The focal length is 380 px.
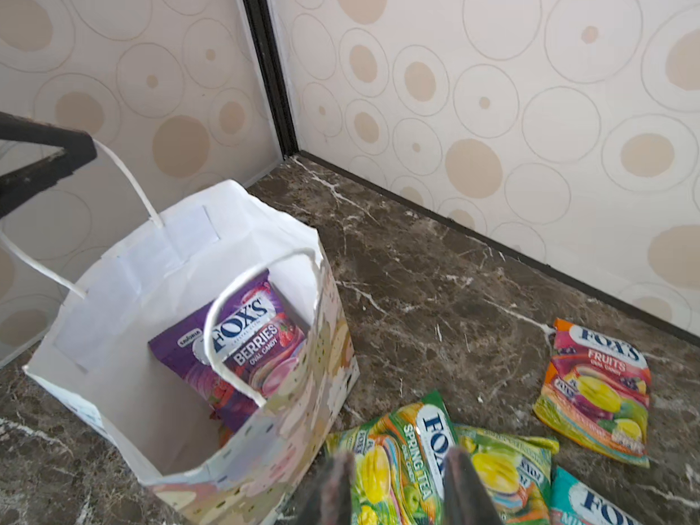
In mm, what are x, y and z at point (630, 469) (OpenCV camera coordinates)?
(327, 226, 407)

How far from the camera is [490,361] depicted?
0.509m

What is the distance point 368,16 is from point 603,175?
413 millimetres

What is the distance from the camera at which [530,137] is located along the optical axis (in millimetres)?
520

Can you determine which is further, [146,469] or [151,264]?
[151,264]

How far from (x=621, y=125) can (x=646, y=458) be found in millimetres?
370

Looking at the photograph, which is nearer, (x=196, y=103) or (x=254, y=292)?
(x=254, y=292)

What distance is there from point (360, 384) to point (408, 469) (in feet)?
0.431

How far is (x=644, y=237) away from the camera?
49.2 cm

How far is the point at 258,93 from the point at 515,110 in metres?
0.520

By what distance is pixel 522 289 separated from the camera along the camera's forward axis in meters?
0.576

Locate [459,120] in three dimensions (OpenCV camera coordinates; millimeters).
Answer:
(177, -212, 581)

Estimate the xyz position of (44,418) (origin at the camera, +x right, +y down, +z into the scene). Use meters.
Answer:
(-0.380, 0.183, 0.534)

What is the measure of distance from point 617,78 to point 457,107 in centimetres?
22.1

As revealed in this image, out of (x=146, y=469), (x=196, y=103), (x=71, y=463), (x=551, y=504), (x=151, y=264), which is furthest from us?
(x=196, y=103)

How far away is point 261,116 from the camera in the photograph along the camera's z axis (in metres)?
0.826

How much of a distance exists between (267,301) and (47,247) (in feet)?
1.330

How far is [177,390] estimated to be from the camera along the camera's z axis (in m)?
0.419

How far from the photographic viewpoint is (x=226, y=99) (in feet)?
2.451

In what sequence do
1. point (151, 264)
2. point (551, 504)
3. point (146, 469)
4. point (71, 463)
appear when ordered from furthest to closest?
point (71, 463), point (551, 504), point (151, 264), point (146, 469)

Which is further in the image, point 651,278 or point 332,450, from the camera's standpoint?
point 651,278

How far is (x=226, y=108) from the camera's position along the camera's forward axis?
29.60 inches

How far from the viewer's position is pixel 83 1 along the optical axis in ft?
1.750
